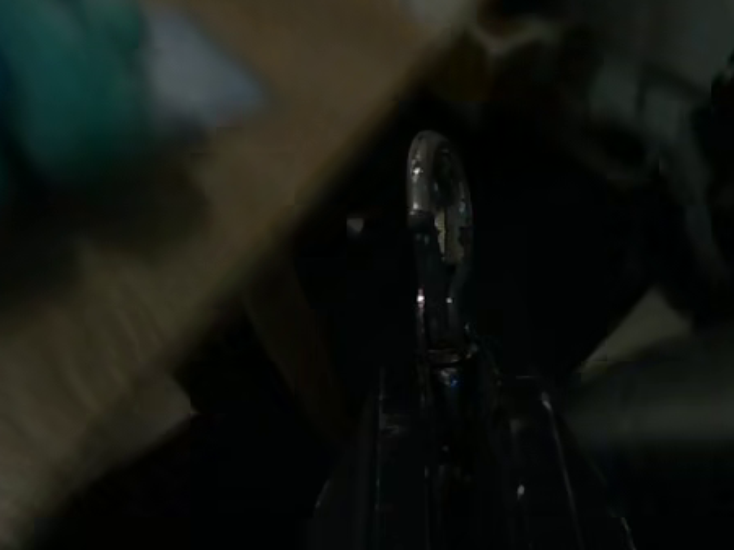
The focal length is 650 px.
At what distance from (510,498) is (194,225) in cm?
13.2

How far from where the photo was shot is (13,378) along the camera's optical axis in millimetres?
143

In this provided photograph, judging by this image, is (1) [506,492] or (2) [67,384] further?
(2) [67,384]

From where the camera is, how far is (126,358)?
0.152 meters

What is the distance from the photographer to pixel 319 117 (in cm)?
21.9

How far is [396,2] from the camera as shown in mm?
271

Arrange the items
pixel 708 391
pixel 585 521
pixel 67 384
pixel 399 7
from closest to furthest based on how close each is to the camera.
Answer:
pixel 585 521 < pixel 67 384 < pixel 399 7 < pixel 708 391

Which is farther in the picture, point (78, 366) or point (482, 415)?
point (78, 366)

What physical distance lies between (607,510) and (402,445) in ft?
0.079

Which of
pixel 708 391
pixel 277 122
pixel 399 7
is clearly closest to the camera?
pixel 277 122

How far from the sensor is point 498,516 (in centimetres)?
7.1

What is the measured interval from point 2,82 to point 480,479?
0.401ft

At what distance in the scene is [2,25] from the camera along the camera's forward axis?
138 millimetres

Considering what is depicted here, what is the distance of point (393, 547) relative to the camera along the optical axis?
0.217 feet

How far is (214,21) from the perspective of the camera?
233 millimetres

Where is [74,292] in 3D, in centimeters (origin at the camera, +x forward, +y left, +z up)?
(15.8, 6.9, -0.4)

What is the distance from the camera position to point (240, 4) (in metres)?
0.243

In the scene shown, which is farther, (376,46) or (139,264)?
(376,46)

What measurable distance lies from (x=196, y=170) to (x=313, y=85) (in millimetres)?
59

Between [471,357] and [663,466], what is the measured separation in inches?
13.00

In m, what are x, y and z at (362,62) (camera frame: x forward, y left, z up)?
(0.243, 0.002, 0.078)

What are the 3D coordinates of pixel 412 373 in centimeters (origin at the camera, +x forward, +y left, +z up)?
(9.5, -0.7, -1.4)

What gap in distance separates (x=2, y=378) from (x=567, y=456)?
0.121 meters
